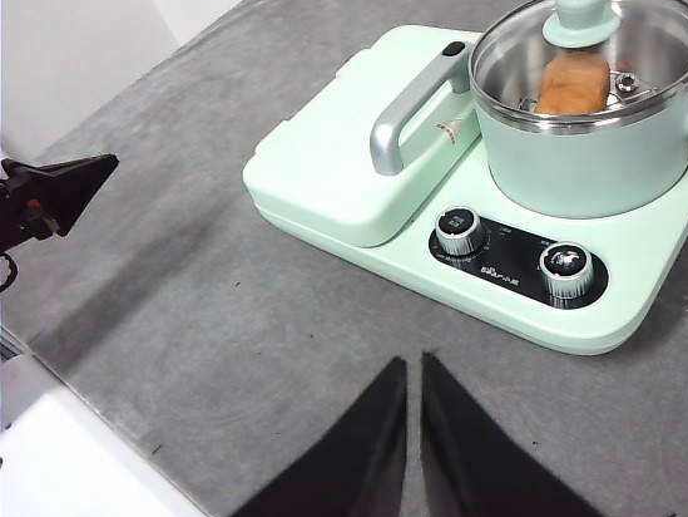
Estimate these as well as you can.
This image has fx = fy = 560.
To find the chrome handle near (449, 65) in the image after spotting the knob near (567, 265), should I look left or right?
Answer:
left
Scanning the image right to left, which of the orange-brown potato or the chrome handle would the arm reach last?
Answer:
the chrome handle
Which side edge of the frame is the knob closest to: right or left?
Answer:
right
